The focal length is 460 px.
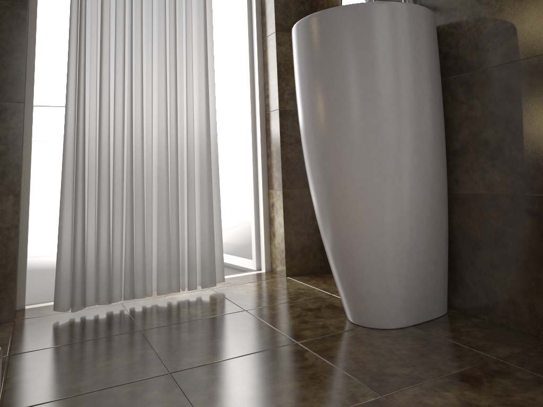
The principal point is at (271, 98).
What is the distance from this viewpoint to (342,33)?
129cm

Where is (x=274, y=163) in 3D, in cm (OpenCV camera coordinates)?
(2, 29, 206)

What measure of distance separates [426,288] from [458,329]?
0.12 meters

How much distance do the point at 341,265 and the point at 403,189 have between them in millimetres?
287

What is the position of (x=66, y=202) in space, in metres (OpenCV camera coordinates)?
(-0.69, 0.35, 1.54)

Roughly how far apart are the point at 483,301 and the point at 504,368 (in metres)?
0.33

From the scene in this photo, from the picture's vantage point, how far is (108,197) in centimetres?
161

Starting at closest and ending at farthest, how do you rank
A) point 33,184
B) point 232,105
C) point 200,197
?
point 200,197 → point 232,105 → point 33,184

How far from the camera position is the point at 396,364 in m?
1.04

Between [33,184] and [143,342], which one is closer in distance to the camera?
[143,342]

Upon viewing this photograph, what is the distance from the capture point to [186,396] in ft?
3.05

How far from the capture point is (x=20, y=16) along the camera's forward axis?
1.63 meters

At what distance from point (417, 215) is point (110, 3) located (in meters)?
1.30

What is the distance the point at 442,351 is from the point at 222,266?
916mm

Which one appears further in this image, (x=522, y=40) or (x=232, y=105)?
(x=232, y=105)

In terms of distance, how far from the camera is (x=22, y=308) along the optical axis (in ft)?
5.29

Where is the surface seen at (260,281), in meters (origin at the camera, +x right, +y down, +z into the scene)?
(-0.04, 0.75, 1.87)

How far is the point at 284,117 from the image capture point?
2.05 metres

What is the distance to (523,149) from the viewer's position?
122cm

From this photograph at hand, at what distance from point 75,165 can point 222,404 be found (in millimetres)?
1005

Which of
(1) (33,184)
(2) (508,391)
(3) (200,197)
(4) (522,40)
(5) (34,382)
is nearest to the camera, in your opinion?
(2) (508,391)

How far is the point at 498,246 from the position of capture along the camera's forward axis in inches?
50.1
